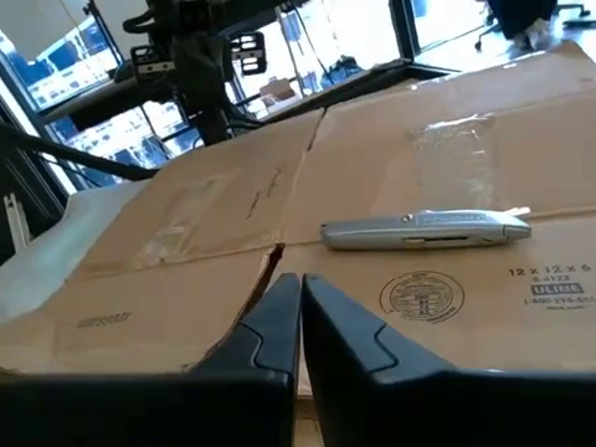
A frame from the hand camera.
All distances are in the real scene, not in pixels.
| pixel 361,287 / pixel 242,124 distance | 500 mm. |
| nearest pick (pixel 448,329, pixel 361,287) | Pixel 448,329. |
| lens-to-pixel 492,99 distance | 446 mm. |
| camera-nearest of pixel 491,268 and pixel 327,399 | Pixel 327,399. |
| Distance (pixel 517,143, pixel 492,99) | 108 mm. |
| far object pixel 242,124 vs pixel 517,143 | Pixel 242,124. |
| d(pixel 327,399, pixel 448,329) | 173 mm. |
